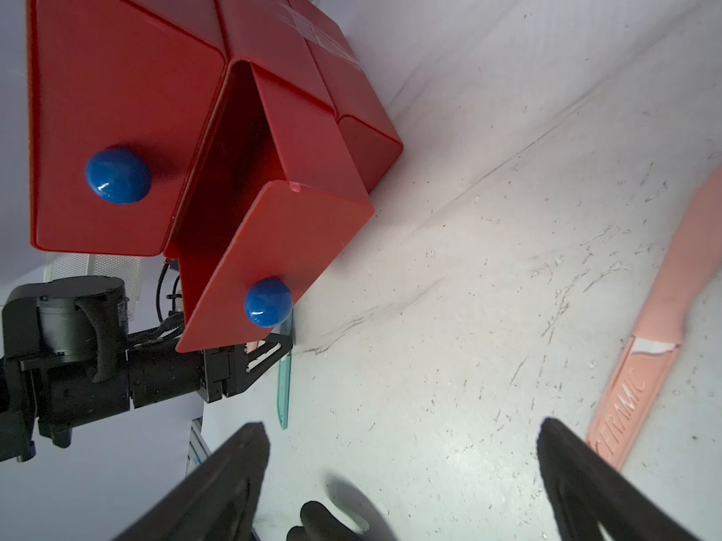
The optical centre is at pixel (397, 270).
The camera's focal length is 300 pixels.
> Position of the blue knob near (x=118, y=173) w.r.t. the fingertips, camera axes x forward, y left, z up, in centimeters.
(8.3, 16.5, 10.0)
